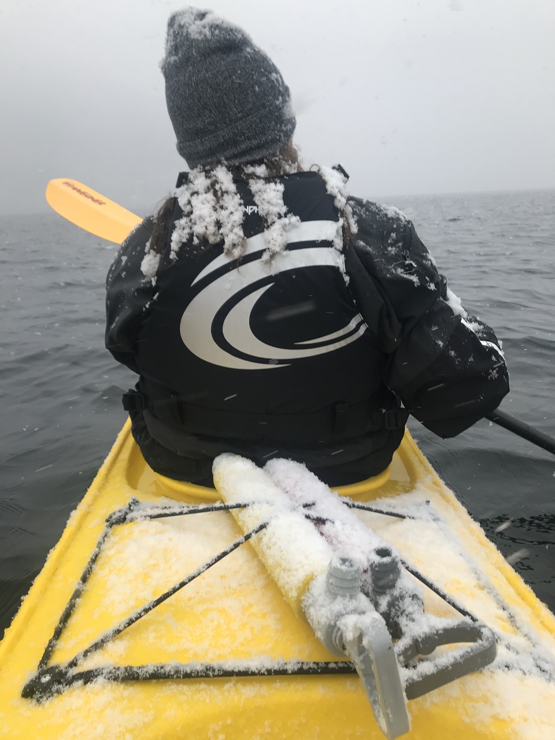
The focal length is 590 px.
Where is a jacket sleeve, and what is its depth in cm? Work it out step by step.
Position in the image: (421, 325)
Edge pixels: (352, 198), (474, 420)
Size in pixels = sqrt((474 - 352)^2 + (420 - 198)^2) = 253 px
Physical size: about 37.0 cm
Distance = focal length * physical size / size in pixels = 590 * 37.0 / 253 = 86.3 cm
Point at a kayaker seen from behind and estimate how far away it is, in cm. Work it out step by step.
Position in the image: (280, 293)
Edge pixels: (169, 23), (376, 470)
Size in pixels = sqrt((376 - 169)^2 + (470 - 23)^2) = 493 px
Physical size: about 72.0 cm
Distance = focal length * physical size / size in pixels = 590 * 72.0 / 493 = 86.2 cm
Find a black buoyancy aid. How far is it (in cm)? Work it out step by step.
Position in the image: (264, 336)
Edge pixels: (176, 443), (340, 218)
Size in pixels = sqrt((340 - 176)^2 + (443 - 218)^2) = 278 px
Physical size: about 40.7 cm
Distance = focal length * physical size / size in pixels = 590 * 40.7 / 278 = 86.4 cm
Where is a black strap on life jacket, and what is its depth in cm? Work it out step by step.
Position in the image: (269, 423)
Edge pixels: (124, 407), (402, 428)
Size in pixels = sqrt((402 - 124)^2 + (428 - 407)^2) = 279 px
Physical size: about 43.7 cm
Distance = focal length * physical size / size in pixels = 590 * 43.7 / 279 = 92.4 cm
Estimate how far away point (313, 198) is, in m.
0.822
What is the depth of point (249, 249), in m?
0.809
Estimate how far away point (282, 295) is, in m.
0.829
